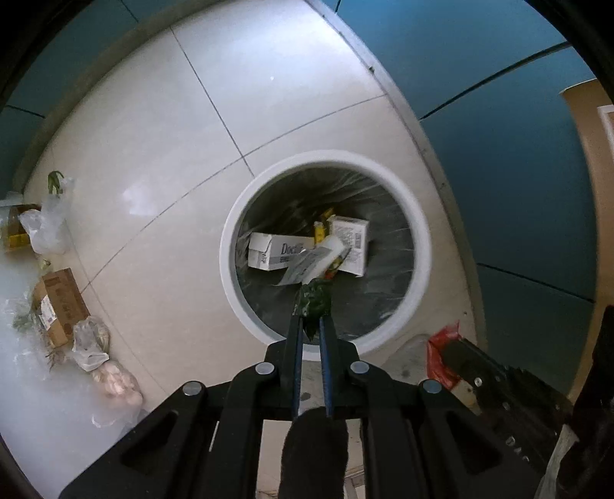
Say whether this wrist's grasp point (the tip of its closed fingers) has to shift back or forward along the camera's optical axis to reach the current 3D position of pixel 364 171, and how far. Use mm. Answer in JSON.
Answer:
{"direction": "forward", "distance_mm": 106}

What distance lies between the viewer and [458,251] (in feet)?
1.74

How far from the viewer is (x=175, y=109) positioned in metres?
0.41

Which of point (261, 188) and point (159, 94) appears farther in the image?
point (159, 94)

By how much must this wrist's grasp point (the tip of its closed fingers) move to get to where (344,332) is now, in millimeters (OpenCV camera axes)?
(48, 66, 168)

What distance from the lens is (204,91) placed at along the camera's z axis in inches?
15.99

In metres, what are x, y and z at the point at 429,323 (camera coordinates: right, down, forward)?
(0.332, 0.183, 0.565)

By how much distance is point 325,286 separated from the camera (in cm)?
13.3

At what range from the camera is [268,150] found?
0.45 metres

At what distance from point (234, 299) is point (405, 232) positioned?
218mm

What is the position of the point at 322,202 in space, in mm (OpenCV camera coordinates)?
(23, -90, 378)

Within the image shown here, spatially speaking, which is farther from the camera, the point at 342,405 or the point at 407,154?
the point at 407,154

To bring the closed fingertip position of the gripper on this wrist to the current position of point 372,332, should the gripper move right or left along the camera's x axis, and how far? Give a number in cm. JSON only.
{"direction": "right", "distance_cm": 8.2}

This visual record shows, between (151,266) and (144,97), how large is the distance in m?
0.45

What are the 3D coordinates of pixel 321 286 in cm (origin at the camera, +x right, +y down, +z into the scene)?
(0.7, 1.7, 13.1)

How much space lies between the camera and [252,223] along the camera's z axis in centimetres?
27.3

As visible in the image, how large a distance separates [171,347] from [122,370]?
249mm

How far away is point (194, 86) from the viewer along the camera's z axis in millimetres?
400

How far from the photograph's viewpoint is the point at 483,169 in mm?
283

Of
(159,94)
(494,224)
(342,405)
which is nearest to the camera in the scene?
(342,405)

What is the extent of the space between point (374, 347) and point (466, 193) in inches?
13.17

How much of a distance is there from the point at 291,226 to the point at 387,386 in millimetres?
380

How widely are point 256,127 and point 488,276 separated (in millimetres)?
605

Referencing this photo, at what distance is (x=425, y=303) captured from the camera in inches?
21.68

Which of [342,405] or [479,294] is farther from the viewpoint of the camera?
[479,294]

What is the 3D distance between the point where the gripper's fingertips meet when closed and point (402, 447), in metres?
0.10

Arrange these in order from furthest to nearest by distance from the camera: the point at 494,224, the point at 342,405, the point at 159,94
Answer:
the point at 159,94, the point at 494,224, the point at 342,405
